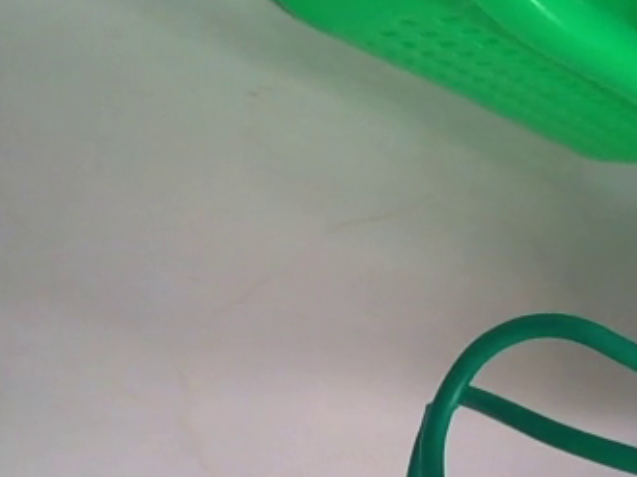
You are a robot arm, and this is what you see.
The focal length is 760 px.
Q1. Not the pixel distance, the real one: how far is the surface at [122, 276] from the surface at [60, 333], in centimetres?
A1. 2 cm

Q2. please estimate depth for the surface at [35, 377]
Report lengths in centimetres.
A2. 17 cm

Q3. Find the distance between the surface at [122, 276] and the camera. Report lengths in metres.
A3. 0.18 m

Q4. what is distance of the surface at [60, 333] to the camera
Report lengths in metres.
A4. 0.17 m

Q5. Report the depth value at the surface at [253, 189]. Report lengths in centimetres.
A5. 21 cm

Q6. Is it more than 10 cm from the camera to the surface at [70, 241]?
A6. Yes

